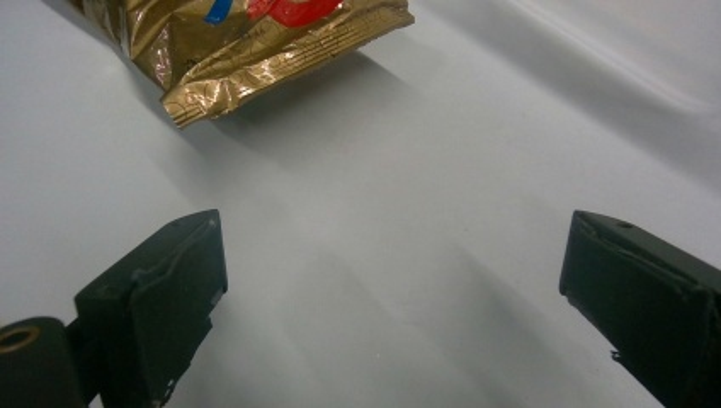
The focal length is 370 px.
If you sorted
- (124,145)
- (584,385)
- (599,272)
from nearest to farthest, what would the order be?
(599,272)
(584,385)
(124,145)

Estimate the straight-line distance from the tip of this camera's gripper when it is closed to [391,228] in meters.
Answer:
0.02

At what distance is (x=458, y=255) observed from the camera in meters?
0.13

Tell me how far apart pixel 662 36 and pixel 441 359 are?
0.19 meters

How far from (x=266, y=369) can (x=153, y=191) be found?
0.08 meters

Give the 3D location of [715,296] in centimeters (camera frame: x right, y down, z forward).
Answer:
(5.4, 1.4, 5.6)

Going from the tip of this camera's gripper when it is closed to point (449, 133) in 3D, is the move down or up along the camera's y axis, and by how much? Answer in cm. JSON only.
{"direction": "up", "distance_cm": 3.6}

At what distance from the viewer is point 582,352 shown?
4.57 inches

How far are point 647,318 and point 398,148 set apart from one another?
10.0 centimetres

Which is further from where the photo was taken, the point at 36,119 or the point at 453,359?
the point at 36,119

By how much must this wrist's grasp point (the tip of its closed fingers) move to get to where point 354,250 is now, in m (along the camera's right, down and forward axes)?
(-0.011, 0.010, 0.017)

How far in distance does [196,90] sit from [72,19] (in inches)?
4.75

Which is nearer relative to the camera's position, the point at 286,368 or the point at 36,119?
the point at 286,368

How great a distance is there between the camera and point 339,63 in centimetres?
16.9

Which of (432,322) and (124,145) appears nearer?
(432,322)

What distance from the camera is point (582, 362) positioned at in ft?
0.38

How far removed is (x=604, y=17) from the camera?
7.32 inches

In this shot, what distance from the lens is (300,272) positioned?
126mm

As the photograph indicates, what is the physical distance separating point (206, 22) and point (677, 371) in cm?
14.9

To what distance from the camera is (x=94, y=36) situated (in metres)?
0.17

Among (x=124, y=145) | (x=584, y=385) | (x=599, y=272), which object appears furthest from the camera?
(x=124, y=145)

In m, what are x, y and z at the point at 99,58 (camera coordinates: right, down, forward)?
(-0.120, -0.067, 0.168)

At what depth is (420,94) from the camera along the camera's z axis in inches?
6.38

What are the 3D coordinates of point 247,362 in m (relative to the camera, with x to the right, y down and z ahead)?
(-0.034, 0.049, 0.113)

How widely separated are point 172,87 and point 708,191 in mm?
201

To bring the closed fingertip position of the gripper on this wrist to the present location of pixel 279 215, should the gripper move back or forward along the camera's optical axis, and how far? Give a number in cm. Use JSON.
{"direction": "forward", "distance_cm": 2.3}

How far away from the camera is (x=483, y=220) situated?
0.445ft
